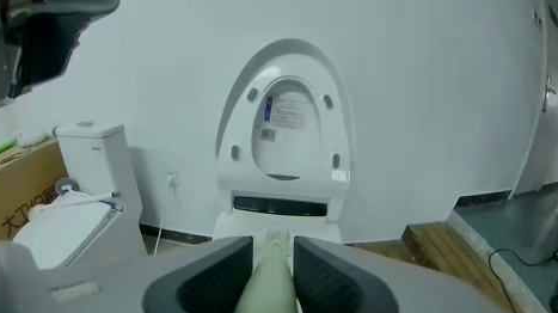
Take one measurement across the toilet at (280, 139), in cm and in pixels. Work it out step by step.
True size: about 40.2 cm
Edge pixels: (217, 137), (353, 142)
Apparent size = sqrt((353 - 217)^2 + (142 - 137)^2) = 136 px
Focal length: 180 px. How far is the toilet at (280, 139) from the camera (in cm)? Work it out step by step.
Distance = focal length * true size / apparent size = 180 * 40.2 / 136 = 53.2 cm
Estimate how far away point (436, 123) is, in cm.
65.1
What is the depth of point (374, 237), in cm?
87.0
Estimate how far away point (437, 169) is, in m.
0.728
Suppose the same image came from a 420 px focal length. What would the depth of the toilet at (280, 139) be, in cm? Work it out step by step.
Distance = focal length * true size / apparent size = 420 * 40.2 / 136 = 124.1 cm
